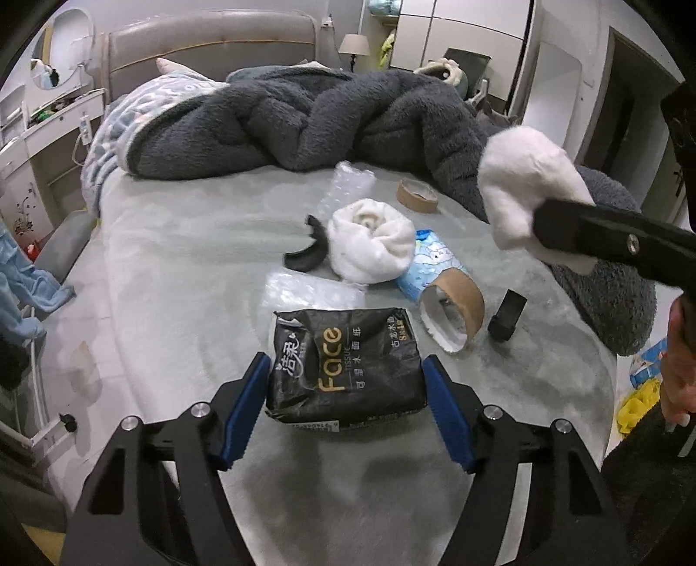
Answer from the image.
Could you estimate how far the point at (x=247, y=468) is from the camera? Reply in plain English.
It's 11 centimetres away.
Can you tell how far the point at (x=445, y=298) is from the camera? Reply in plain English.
Approximately 20 centimetres.
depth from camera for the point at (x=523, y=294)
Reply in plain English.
Looks like 23 centimetres.
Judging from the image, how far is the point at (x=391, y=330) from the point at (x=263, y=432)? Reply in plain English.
I'd say 9 centimetres.
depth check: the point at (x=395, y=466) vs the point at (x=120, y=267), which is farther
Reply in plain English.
The point at (x=120, y=267) is more distant.
